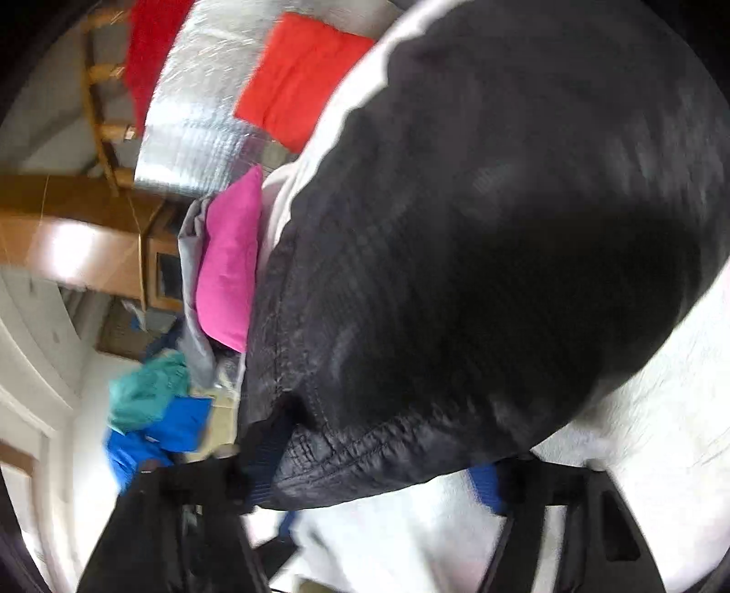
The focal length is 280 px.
Depth estimate for point [244, 234], please.
48.1 cm
Depth estimate for point [469, 395], please.
7.5 cm
Depth estimate for point [409, 452], please.
8.5 cm
Depth estimate for point [428, 444], please.
8.1 cm
